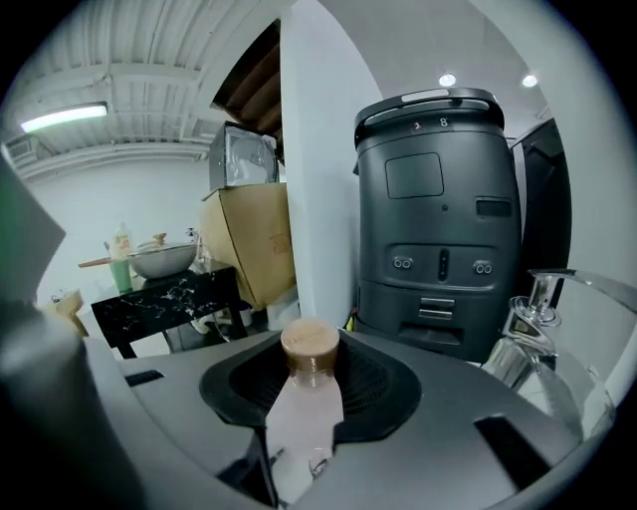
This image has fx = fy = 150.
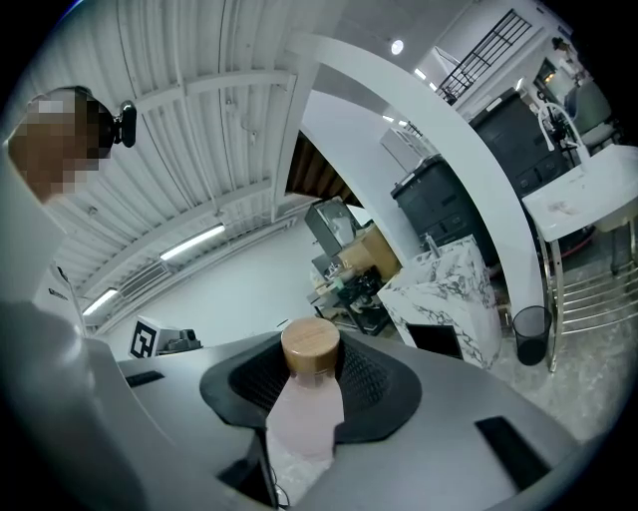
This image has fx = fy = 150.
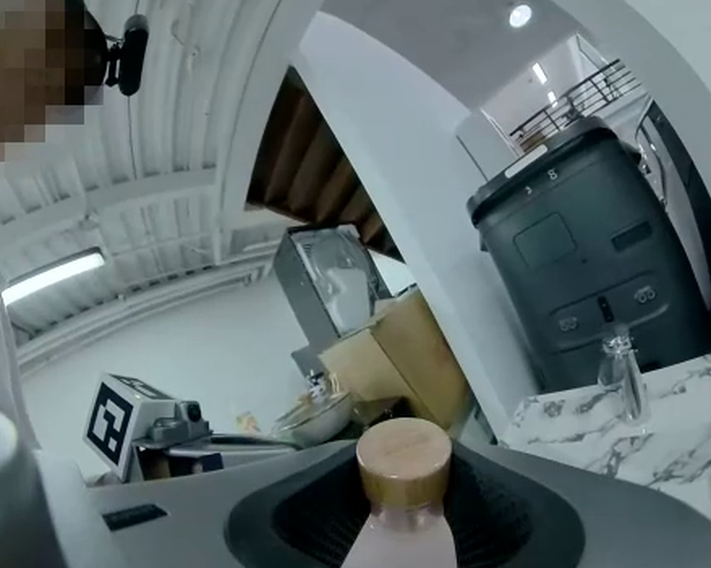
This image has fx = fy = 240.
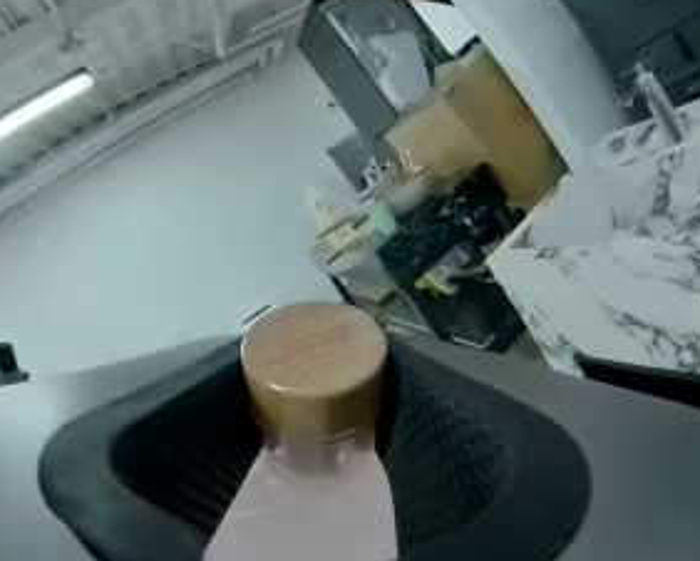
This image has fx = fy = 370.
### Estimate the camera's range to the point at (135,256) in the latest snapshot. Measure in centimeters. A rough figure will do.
~312 centimeters.

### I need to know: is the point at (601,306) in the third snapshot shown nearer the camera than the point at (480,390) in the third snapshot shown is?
Yes.

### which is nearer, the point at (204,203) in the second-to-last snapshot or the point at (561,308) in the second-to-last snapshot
The point at (561,308) in the second-to-last snapshot.

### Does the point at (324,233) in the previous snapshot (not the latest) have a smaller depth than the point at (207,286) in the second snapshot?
Yes.

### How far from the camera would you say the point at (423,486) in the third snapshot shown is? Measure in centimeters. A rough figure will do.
~7 centimeters.

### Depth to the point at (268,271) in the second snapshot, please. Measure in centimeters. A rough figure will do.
~353 centimeters.

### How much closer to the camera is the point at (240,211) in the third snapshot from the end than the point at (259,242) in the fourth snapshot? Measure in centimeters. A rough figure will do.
65 centimeters.

